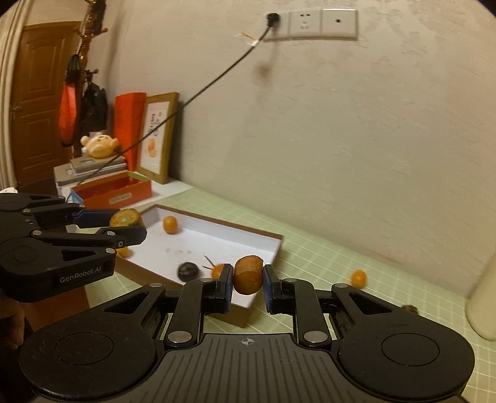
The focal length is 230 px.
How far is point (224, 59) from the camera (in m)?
0.595
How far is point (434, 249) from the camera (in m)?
0.388
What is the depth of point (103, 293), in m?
0.318
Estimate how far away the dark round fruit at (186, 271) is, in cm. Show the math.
Physical span ≈ 3.8 cm
Edges: (177, 275), (198, 267)
Span in pixels = √((198 − 177)² + (275 − 267)²) = 22 px
Distance = focal length × physical span / span in pixels = 230 × 3.8 / 22 = 39.7 cm
